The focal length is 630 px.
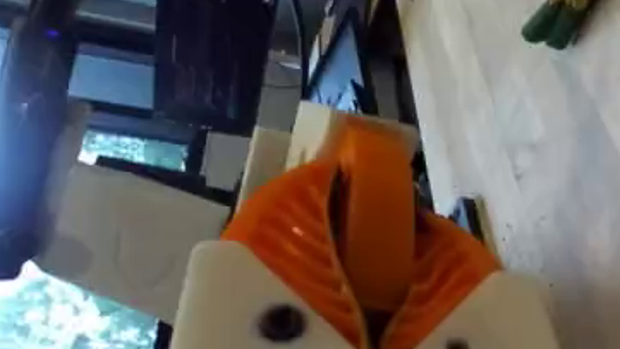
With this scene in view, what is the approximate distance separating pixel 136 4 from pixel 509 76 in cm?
299.2

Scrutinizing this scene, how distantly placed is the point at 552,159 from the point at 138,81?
343.1 cm

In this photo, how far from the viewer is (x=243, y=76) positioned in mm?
2053

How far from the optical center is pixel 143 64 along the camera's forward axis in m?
3.514

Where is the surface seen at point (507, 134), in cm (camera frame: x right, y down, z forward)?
(14.5, -2.9, 45.2)

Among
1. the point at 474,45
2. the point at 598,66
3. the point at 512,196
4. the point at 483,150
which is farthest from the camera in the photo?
the point at 474,45

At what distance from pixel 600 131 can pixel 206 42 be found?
5.685ft

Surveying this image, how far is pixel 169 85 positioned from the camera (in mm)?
2071

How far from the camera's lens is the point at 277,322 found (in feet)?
0.475

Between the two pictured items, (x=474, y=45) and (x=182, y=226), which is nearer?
(x=182, y=226)

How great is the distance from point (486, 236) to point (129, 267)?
266 millimetres

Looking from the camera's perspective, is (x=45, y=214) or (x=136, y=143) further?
(x=136, y=143)

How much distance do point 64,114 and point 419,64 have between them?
1.507ft

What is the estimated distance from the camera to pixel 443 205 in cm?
55.6

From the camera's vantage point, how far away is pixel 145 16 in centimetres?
321.2

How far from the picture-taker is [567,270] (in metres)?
0.351

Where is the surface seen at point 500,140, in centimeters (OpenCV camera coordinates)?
(14.3, -2.6, 46.0)

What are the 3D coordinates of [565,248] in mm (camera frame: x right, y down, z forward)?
(149, 43, 356)

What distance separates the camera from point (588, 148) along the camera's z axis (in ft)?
1.138

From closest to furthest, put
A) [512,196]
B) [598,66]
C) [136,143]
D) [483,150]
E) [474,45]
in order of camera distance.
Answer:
[598,66] → [512,196] → [483,150] → [474,45] → [136,143]

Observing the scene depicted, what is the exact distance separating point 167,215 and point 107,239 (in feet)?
0.100

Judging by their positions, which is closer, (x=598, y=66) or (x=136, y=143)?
(x=598, y=66)

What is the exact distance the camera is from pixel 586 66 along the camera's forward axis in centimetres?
36.1
